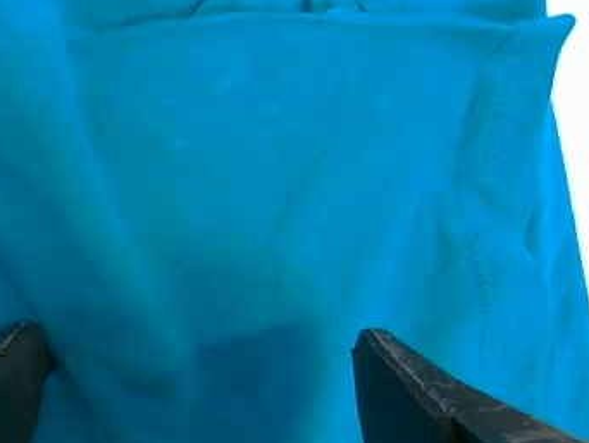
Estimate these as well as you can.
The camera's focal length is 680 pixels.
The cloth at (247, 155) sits 15.5cm from the camera.
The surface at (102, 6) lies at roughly 14.7cm from the camera.
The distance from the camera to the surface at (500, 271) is 18.9cm.
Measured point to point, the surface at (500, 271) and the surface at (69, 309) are 11.4cm apart.
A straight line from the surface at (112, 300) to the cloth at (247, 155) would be 4.4cm long.
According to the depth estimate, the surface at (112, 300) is 14.3cm from the camera.
